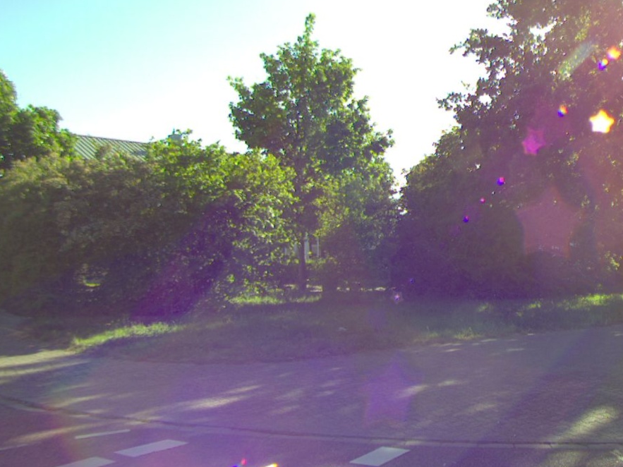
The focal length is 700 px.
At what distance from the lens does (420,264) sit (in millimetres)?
20671

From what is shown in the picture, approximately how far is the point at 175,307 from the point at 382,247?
6102mm

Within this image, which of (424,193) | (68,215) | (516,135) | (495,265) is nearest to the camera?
(68,215)

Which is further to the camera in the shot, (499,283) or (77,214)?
(499,283)

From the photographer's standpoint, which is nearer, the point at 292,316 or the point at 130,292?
the point at 292,316

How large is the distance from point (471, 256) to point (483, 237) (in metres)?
0.95

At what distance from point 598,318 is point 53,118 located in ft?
57.9

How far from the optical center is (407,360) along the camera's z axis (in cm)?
943

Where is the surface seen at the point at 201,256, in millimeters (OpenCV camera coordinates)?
(-2150, 448, 14709)

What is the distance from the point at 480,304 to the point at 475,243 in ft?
12.6

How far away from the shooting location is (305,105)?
2665 cm

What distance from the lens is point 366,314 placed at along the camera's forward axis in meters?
14.9

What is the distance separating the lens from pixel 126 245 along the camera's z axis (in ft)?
54.4

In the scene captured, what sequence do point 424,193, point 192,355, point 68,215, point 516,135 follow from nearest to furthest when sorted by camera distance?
1. point 192,355
2. point 68,215
3. point 516,135
4. point 424,193

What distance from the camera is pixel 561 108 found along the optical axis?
1727cm

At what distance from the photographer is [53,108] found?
23568 millimetres

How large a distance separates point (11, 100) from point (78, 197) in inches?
296

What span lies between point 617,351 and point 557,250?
12960mm

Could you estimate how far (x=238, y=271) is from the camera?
52.3 feet

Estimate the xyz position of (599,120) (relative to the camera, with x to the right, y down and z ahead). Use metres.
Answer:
(7.57, -2.88, 17.59)

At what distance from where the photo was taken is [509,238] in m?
20.5

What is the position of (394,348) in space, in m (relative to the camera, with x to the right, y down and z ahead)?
(1.31, 1.72, 10.73)

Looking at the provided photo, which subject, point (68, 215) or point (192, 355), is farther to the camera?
point (68, 215)
